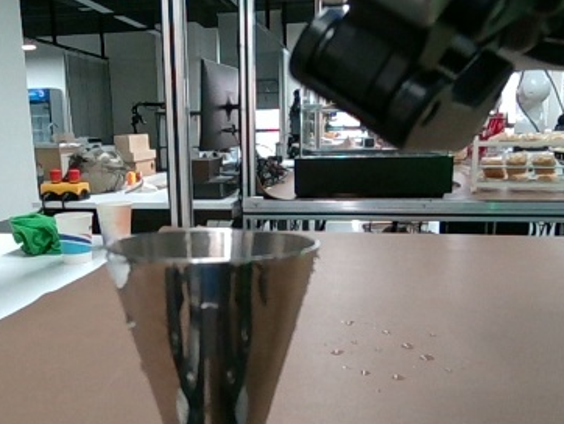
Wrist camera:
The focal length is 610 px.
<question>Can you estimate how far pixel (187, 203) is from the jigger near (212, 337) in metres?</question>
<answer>1.201 m or so.</answer>
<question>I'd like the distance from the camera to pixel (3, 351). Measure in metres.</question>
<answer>The camera is 0.601 m from pixel (3, 351).</answer>
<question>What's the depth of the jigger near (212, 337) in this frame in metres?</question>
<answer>Maybe 0.113 m.</answer>
